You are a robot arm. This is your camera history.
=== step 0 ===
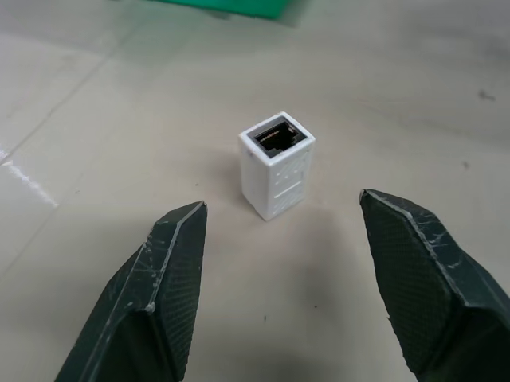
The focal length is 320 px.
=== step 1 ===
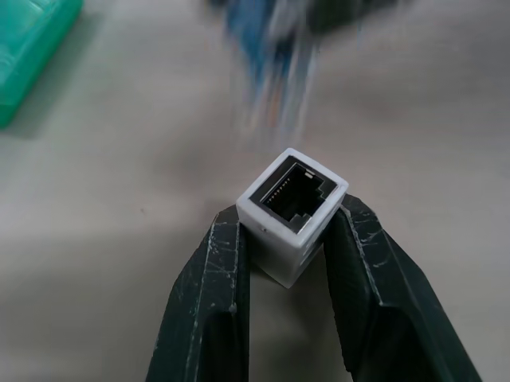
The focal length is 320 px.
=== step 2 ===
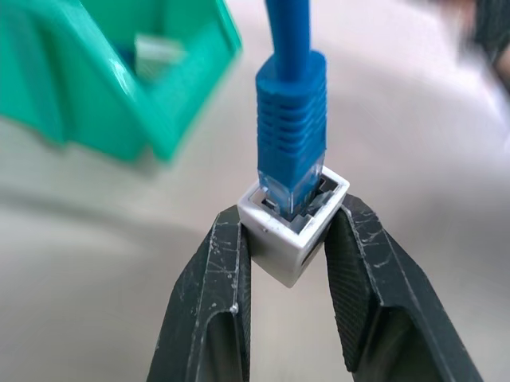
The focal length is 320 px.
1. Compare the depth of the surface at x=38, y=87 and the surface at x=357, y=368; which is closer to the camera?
The surface at x=357, y=368.
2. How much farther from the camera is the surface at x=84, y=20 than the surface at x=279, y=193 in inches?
1.6 inches.
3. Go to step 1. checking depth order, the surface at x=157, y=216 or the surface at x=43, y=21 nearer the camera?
The surface at x=157, y=216.
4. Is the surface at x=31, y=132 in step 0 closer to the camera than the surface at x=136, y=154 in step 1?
No.
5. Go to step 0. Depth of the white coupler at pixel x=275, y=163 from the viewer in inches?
3.8 inches.
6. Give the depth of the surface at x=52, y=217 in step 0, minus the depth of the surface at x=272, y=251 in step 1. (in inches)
1.5 inches.
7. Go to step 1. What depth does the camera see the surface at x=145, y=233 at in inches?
3.9 inches.
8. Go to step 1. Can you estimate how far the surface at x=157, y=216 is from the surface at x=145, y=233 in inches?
0.3 inches.
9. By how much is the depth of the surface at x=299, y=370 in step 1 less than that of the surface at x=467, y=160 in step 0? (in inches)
2.2 inches.
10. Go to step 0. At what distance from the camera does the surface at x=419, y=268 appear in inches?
2.6 inches.
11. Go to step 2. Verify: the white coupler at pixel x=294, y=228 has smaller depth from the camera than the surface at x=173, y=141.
Yes.
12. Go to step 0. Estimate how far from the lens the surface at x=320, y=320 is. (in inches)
3.6 inches.
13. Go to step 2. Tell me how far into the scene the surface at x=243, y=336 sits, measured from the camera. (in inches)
2.4 inches.
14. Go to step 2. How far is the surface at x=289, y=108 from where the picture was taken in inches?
2.0 inches.
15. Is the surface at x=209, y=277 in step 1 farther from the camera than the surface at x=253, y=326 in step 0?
No.
